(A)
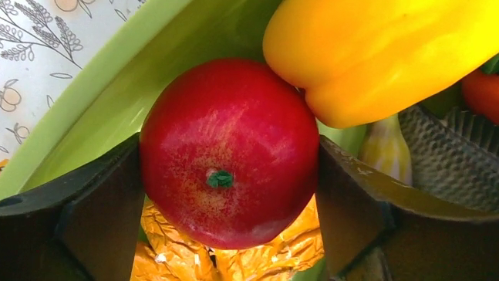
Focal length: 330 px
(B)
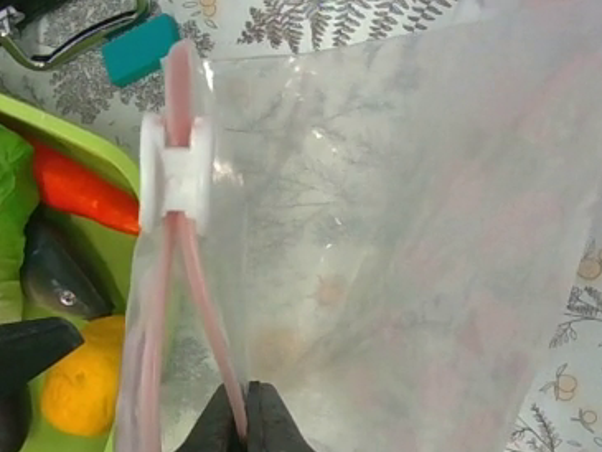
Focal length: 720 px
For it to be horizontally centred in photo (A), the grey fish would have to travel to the left.
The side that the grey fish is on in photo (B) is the left.
